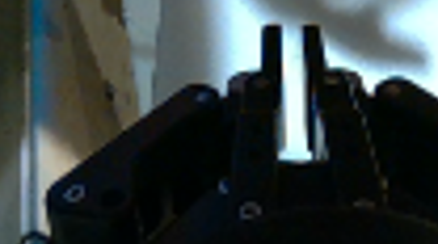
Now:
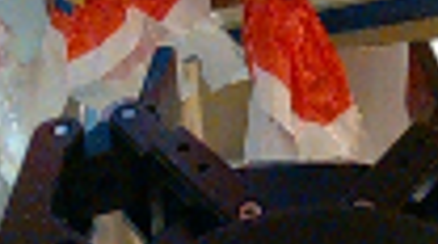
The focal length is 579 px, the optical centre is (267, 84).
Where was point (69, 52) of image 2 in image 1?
out of view
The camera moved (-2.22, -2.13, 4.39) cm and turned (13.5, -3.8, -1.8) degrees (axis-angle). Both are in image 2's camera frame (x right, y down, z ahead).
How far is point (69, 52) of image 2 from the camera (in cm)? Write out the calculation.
Match in image 1: out of view, so can't triangulate
Depth by eye ≈ 31.0 cm
